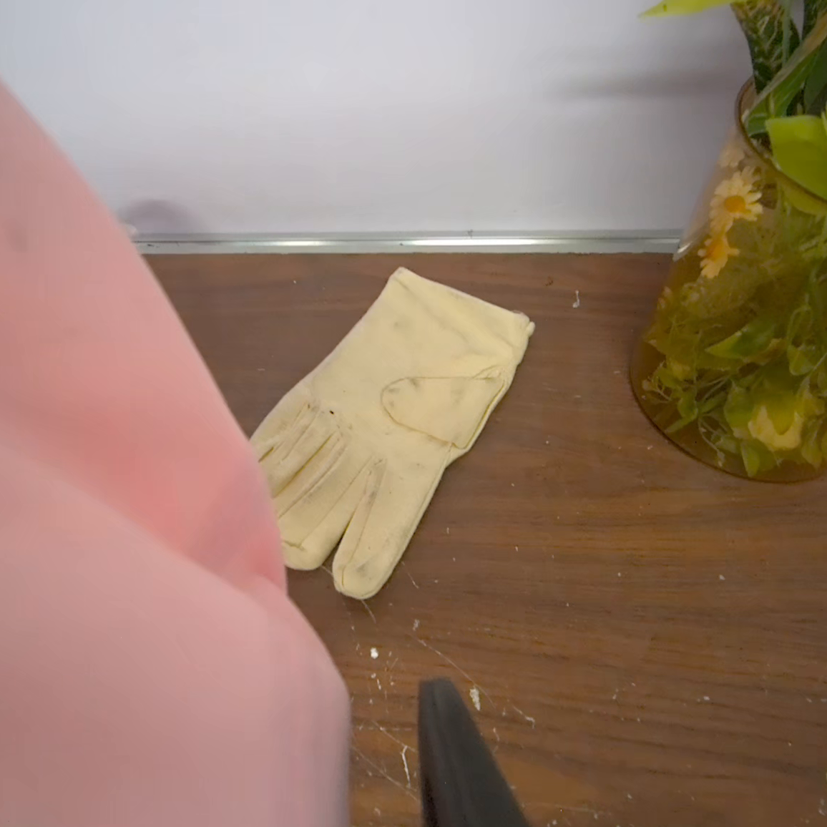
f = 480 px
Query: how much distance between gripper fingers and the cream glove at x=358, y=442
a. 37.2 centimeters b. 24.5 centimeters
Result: b
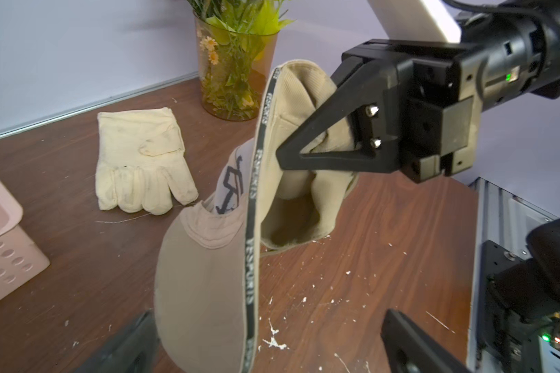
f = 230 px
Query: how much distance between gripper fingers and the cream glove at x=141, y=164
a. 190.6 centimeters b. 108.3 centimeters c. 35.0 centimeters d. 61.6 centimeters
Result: c
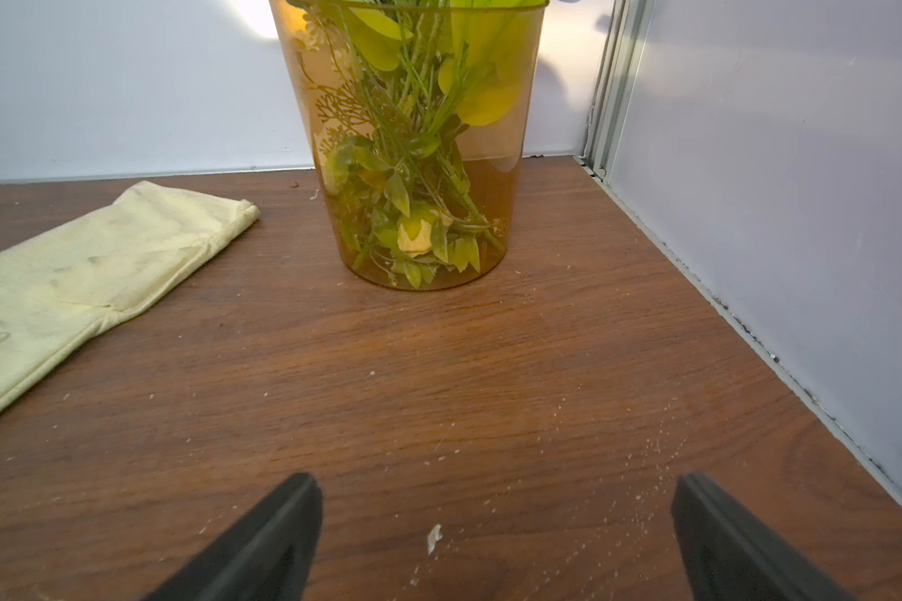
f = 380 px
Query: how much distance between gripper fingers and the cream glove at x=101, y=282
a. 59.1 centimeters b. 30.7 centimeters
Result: b
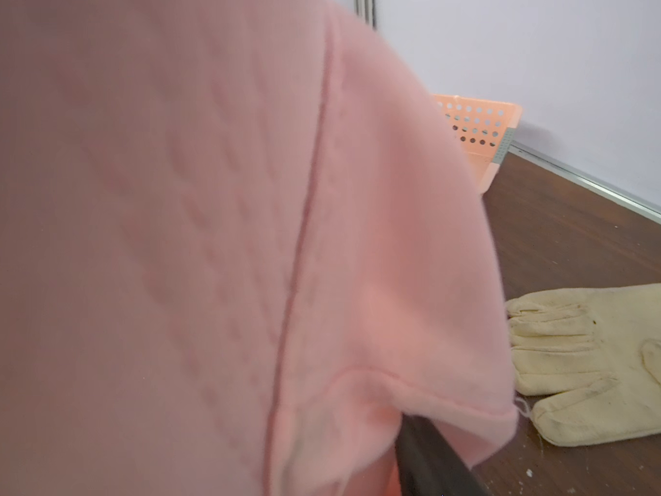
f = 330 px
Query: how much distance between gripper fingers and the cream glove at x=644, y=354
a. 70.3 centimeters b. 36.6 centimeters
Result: b
